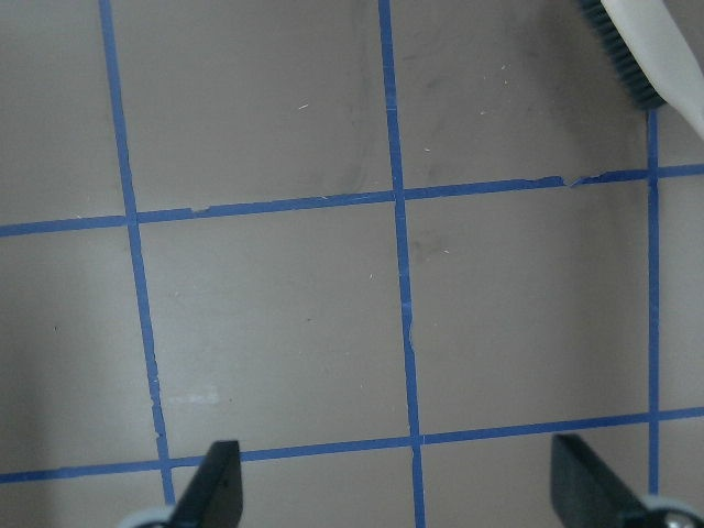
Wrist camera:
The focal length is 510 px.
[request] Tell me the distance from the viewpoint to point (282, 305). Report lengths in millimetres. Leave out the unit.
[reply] 478
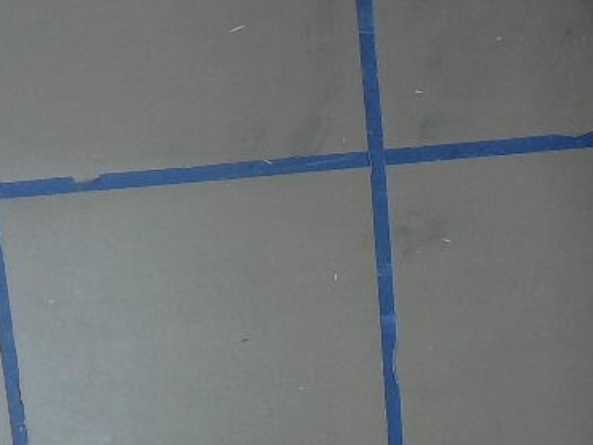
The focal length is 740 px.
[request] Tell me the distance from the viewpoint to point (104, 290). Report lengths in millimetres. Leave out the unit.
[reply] 474
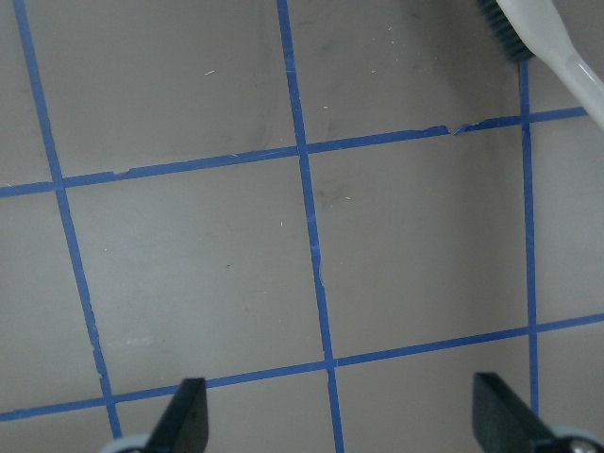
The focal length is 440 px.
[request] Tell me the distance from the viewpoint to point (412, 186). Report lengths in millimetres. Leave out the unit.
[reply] 462
